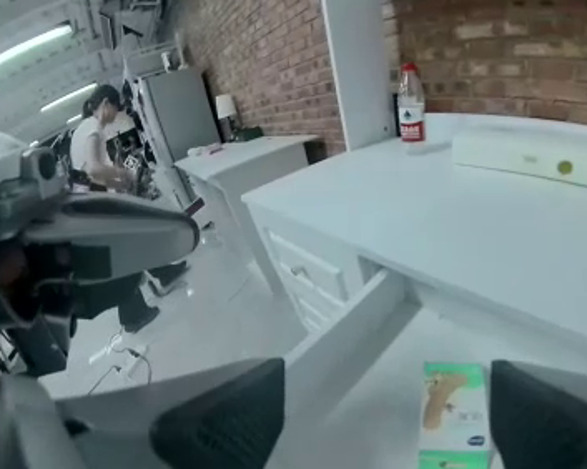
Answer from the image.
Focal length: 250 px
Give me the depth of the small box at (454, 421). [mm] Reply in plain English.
The distance between the lens and the small box at (454, 421) is 180 mm.

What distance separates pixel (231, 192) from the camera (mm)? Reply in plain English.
Pixel (231, 192) lies at roughly 1190 mm from the camera.

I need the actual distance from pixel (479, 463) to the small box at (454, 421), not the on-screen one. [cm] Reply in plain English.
A string stretched from pixel (479, 463) to the small box at (454, 421) would measure 5.0 cm.

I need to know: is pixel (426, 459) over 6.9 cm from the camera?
yes

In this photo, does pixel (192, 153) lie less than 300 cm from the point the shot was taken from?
yes

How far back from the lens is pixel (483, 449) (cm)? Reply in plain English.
Along the camera's viewing axis, pixel (483, 449) is 14.4 cm out.

